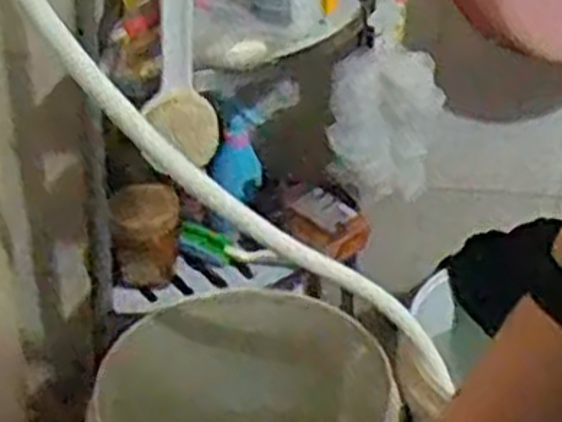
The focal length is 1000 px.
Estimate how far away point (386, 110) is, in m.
1.200
